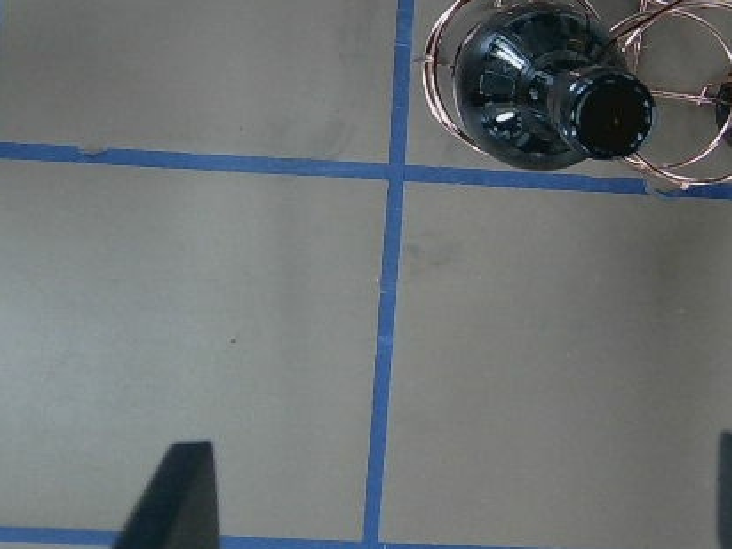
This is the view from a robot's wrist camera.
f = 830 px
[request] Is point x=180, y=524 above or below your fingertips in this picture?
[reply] below
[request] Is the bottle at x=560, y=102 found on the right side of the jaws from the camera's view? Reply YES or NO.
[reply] YES
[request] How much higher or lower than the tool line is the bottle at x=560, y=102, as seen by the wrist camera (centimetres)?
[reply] up by 6.4
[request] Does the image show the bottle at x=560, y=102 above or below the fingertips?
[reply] above
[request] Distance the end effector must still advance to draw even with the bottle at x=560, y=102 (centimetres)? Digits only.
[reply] 10.3
